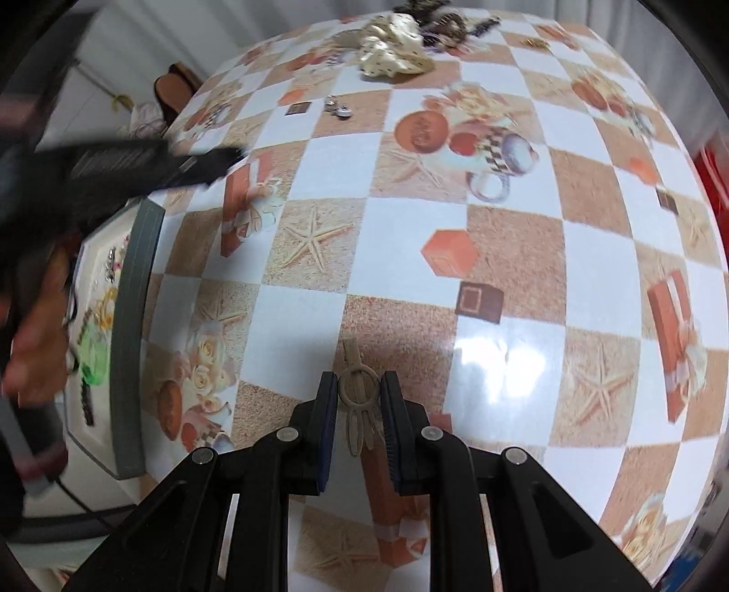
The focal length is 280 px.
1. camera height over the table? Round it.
15 cm
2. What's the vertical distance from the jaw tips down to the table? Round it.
2 cm
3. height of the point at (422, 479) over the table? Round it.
7 cm
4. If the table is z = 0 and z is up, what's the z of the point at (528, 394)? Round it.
0 cm
